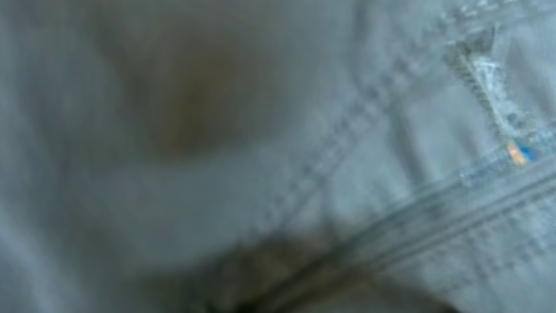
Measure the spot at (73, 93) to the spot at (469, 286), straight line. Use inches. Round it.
3in.

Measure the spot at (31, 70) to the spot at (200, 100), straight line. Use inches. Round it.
1in.

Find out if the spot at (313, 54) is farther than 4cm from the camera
Yes.

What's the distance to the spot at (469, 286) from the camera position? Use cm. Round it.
8cm.

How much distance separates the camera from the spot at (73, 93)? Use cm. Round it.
8cm.

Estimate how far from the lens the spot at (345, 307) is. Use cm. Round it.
8cm.

